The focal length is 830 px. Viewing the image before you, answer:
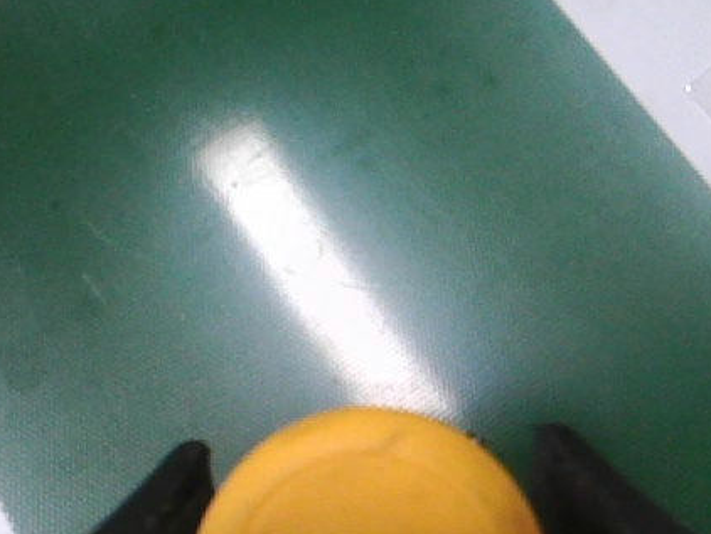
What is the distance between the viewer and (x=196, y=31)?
181 mm

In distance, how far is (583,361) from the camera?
158mm

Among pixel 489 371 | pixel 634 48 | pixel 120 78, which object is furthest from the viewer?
pixel 634 48

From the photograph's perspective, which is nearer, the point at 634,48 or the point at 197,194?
the point at 197,194

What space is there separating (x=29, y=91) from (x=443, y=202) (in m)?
0.092

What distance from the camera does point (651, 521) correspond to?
0.283 feet

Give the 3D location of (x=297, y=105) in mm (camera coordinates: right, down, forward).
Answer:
(-12, -34, 175)

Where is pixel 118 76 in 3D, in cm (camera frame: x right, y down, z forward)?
(-5.1, -4.1, 18.0)

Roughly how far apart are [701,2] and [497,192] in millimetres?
126

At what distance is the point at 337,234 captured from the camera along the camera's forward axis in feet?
0.551

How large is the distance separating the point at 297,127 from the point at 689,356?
90mm

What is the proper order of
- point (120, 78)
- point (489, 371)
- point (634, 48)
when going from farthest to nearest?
1. point (634, 48)
2. point (120, 78)
3. point (489, 371)

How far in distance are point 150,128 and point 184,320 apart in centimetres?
4.2

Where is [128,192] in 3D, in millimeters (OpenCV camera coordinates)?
(-47, -15, 174)

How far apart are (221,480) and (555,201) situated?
0.277 feet

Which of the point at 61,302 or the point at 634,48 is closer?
the point at 61,302

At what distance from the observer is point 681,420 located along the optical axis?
0.153 metres

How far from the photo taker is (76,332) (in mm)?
168

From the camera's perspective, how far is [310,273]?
167mm

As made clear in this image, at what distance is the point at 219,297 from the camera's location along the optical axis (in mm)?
167

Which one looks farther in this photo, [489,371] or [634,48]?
[634,48]

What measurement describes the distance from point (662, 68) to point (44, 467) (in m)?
0.196

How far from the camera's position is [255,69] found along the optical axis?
0.582 feet
